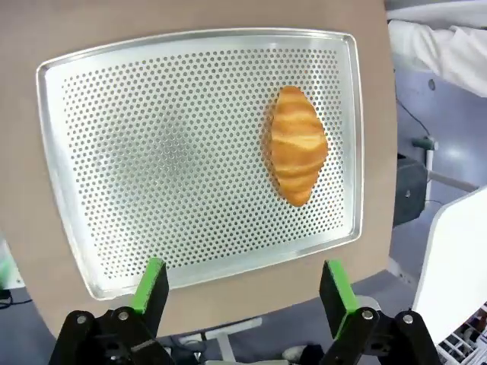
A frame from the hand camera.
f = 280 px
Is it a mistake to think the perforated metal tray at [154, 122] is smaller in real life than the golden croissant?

yes

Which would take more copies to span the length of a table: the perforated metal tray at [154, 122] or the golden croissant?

the golden croissant

